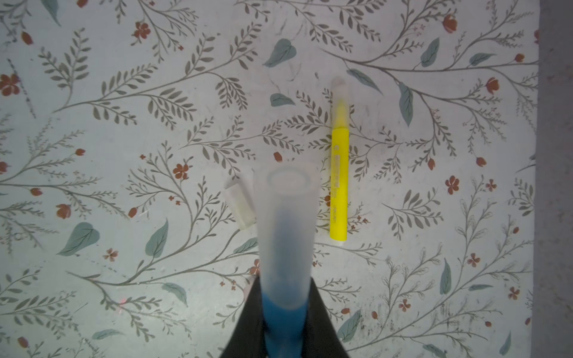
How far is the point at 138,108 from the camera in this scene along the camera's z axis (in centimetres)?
16.8

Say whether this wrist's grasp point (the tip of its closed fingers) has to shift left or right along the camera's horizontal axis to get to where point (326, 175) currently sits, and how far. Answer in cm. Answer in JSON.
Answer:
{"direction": "right", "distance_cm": 4.1}

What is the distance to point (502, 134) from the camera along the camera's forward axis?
0.686ft

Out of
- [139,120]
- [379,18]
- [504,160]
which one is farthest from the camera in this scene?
[504,160]

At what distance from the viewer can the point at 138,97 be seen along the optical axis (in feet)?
0.550

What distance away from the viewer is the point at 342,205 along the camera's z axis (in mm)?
178

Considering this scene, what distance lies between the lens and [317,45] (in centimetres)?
18.4

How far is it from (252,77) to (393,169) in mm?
156

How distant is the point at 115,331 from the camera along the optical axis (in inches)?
6.72

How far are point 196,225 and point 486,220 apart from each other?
292 mm

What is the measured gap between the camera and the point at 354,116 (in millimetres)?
190

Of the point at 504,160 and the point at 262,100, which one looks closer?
the point at 262,100

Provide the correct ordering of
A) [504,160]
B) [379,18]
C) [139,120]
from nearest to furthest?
1. [139,120]
2. [379,18]
3. [504,160]

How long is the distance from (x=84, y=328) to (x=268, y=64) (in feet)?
0.862

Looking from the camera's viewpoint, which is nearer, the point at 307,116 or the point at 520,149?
the point at 307,116

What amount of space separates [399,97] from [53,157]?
12.05 inches

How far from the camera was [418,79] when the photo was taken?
0.645 ft

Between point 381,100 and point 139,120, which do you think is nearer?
point 139,120

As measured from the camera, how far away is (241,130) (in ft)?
0.585

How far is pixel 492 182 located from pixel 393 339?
18.4 cm

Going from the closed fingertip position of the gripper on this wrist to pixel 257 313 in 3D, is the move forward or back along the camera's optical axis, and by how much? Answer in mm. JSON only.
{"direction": "back", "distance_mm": 25}

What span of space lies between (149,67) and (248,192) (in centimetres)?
12.9

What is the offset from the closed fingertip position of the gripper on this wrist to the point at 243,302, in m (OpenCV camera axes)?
(-0.037, 0.060, 0.089)

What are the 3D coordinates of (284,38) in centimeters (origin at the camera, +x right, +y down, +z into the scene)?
(0.0, -11.5, 18.0)

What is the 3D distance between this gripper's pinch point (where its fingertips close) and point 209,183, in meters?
0.113

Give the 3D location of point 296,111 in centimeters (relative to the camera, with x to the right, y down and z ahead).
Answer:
(1.1, -5.4, 18.3)

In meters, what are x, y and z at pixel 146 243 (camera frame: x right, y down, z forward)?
(-0.119, 0.056, 0.172)
